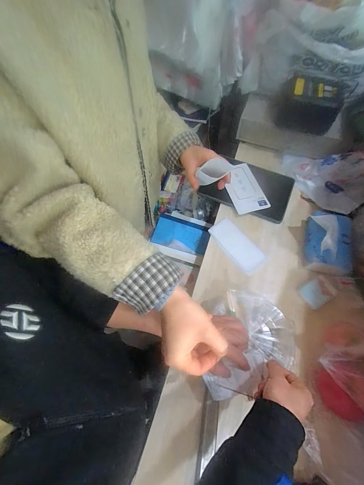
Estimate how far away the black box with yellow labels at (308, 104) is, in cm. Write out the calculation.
Opposite edges: (273, 104), (343, 104)
Actual size ≈ 20.1 cm
Size in the image = 343 - 273 = 70 px
Focal length ≈ 230 px
Distance from the camera = focal length * actual size / size in the image = 230 * 20.1 / 70 = 66.0 cm
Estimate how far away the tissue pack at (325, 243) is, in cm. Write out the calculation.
Opposite edges: (328, 212), (328, 273)
Actual size ≈ 15.3 cm
Size in the image = 273 - 212 = 61 px
Distance from the camera = focal length * actual size / size in the image = 230 * 15.3 / 61 = 57.7 cm
